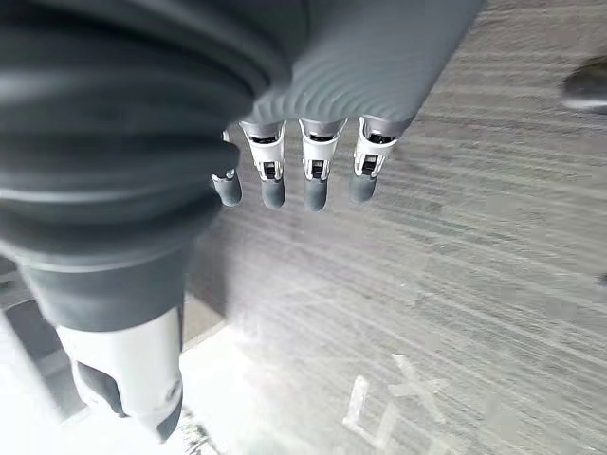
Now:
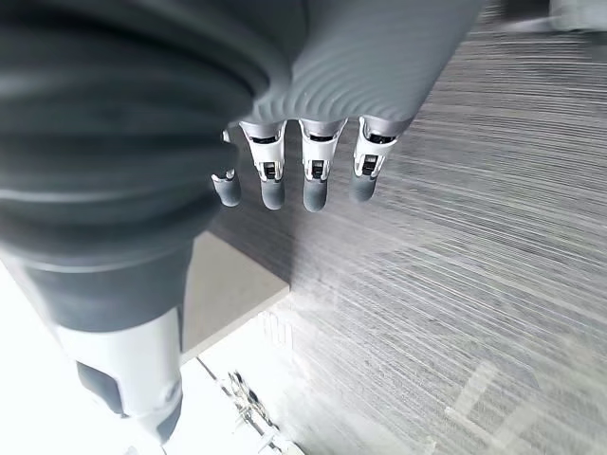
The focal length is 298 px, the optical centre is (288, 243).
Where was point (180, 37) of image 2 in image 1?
on the gripper
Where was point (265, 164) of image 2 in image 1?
on the gripper
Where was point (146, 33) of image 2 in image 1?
on the gripper
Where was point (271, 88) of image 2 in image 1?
on the gripper
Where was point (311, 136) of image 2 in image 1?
on the gripper
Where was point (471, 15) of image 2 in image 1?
on the gripper
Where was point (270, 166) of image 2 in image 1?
on the gripper
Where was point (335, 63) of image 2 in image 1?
on the gripper
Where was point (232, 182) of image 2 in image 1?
on the gripper
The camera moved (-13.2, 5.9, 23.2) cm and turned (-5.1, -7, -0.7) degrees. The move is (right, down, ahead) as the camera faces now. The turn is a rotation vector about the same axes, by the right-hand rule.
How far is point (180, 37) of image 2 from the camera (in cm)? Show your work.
In image 1: it moves with the camera, so can't triangulate
Depth by eye ≈ 4.3 cm
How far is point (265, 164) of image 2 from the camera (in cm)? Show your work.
In image 1: it moves with the camera, so can't triangulate
Depth by eye ≈ 17.4 cm
